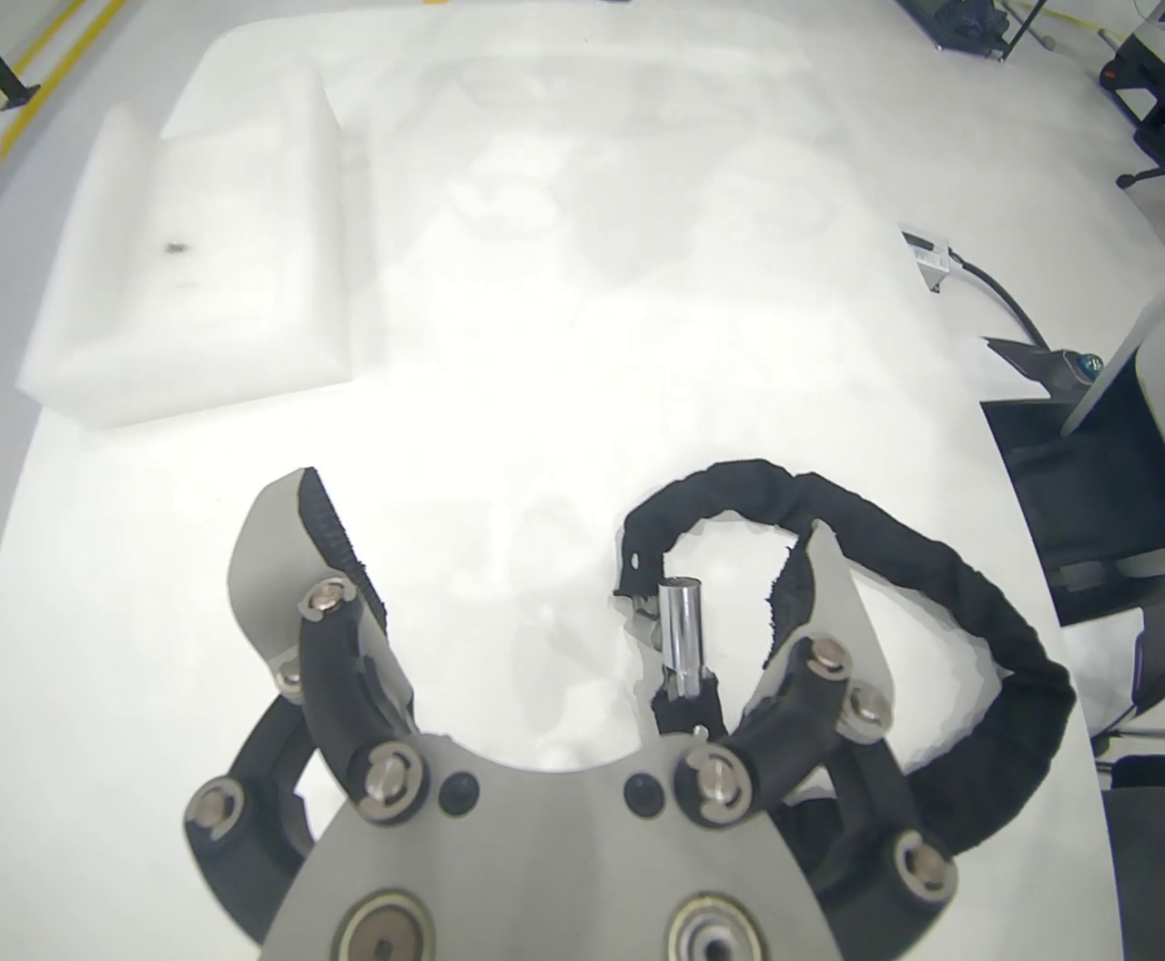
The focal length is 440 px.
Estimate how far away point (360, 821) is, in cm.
5.6
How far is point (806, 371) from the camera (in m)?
0.268
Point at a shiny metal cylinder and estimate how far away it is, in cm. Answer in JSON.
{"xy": [681, 629], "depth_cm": 17.6}
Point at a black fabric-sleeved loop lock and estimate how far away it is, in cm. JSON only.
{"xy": [968, 792], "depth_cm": 17.5}
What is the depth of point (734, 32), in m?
0.405
